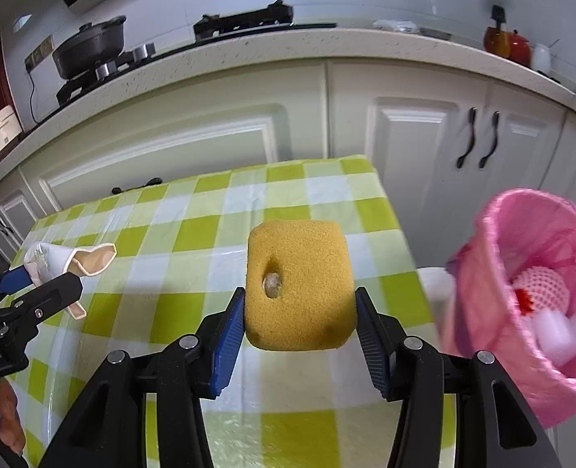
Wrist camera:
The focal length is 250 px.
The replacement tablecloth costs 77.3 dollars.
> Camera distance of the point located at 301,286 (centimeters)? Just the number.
11.5
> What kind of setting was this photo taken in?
It appears to be a kitchen or a kitchen-like room with white cabinets.
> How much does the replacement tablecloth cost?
The replacement tablecloth costs 77.3 dollars.
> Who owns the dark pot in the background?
Can't tell from the photo.
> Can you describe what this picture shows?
Black gripper fingers are around a golden-brown object above a green-and-white checked surface, with a pink container on the right and white cabinets behind.
